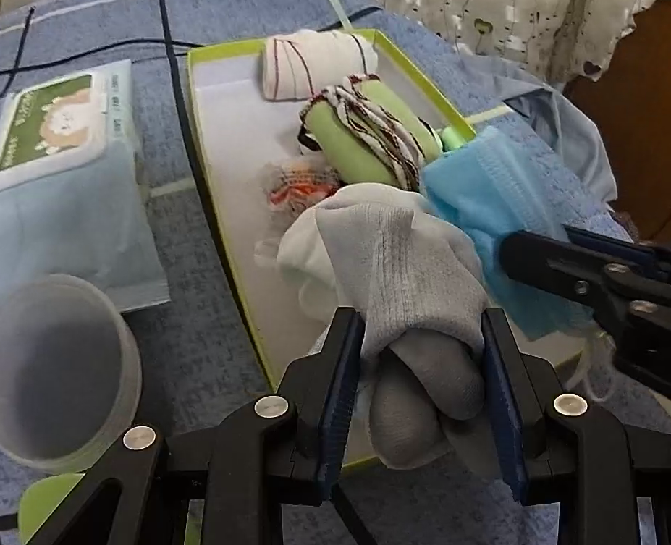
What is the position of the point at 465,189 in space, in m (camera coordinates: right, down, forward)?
(0.050, -0.032, 0.163)

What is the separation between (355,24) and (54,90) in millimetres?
272

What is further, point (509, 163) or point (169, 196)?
point (169, 196)

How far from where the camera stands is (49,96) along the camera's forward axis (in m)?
0.19

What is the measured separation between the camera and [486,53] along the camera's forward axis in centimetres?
72.6

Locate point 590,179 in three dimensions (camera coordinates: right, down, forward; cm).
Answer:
(40.5, -14.2, 61.5)

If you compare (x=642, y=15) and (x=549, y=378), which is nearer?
(x=549, y=378)

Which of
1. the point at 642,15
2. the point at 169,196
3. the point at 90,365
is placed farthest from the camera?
the point at 642,15

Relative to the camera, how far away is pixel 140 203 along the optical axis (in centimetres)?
17.5

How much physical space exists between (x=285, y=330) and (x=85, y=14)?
418 mm

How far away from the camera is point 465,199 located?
0.16 metres

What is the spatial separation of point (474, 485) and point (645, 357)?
107mm

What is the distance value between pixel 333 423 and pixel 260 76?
27.8cm

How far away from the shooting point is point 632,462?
2.39 inches

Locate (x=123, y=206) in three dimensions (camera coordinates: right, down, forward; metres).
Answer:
(-0.091, -0.024, 0.172)

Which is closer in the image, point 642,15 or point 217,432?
point 217,432

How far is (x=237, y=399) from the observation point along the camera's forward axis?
185mm

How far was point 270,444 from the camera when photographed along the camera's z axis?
0.08 metres

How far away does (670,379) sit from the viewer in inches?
3.25

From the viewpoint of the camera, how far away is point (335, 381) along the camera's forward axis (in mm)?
92

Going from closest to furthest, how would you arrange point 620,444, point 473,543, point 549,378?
1. point 620,444
2. point 549,378
3. point 473,543

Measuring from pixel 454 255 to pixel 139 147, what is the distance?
0.538ft

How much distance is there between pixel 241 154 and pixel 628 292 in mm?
228
